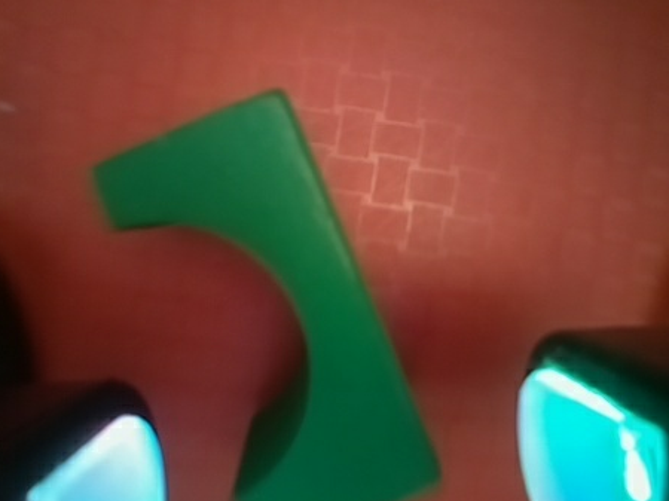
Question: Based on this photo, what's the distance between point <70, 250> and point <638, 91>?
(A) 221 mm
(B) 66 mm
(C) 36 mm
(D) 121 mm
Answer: (D)

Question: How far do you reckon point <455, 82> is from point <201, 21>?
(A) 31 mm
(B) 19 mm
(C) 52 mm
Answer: (C)

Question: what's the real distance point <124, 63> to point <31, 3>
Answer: 22 mm

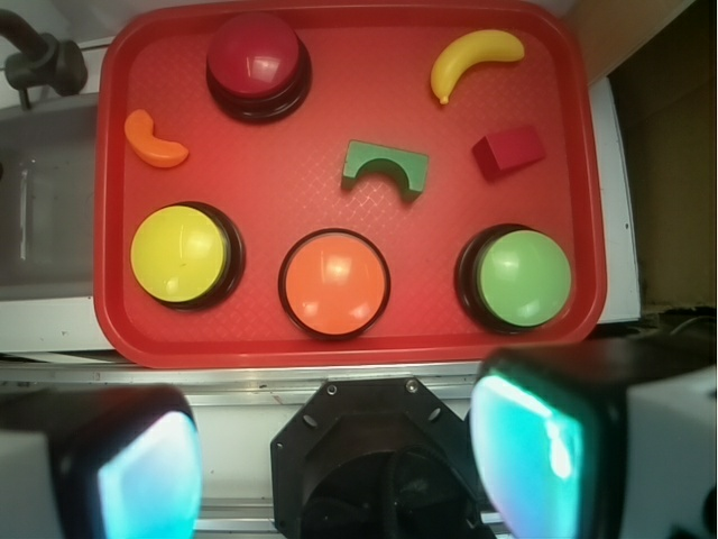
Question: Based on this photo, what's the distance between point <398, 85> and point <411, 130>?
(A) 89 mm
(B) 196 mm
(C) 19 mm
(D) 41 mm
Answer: (D)

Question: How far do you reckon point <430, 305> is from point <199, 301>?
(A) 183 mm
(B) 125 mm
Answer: (A)

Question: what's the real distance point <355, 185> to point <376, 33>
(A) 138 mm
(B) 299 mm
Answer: (A)

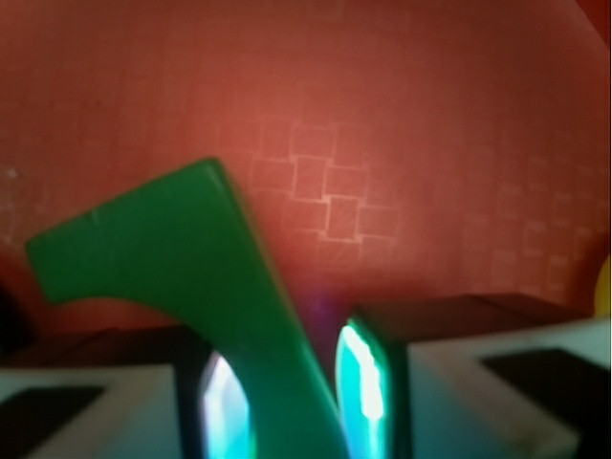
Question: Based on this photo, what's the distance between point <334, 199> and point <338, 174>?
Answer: 6 mm

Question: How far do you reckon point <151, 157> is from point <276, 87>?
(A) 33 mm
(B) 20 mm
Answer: (A)

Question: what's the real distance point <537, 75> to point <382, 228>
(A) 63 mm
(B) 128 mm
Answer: (A)

